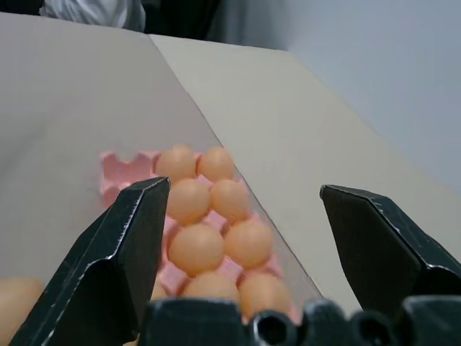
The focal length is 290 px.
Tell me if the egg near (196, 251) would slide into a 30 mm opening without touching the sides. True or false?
false
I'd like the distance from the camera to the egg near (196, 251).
209 mm
